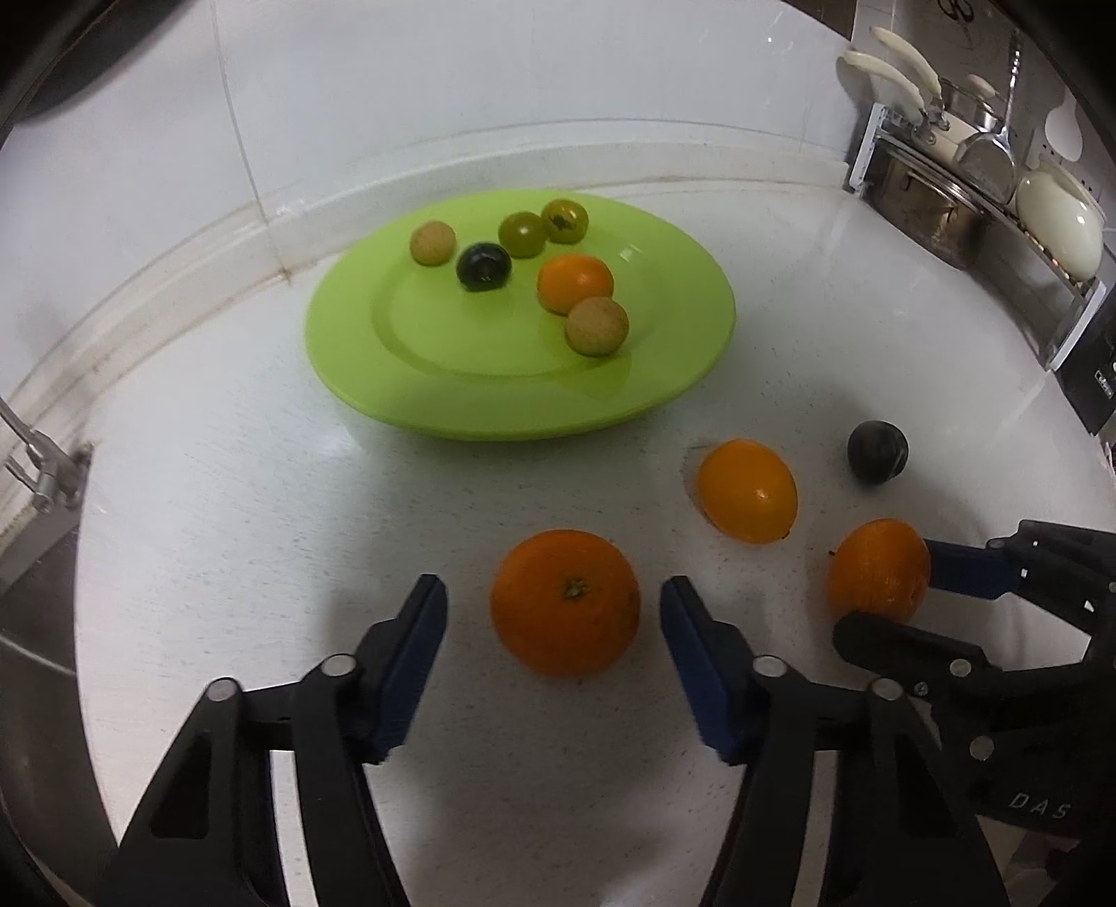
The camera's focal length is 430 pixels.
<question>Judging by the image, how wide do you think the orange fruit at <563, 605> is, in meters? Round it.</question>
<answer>~0.04 meters.</answer>
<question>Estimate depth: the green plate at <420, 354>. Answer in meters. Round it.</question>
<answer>~0.18 meters.</answer>
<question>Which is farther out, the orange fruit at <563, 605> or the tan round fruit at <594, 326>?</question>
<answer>The tan round fruit.</answer>
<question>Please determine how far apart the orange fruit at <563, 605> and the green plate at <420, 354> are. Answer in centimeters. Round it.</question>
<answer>~13 centimeters.</answer>
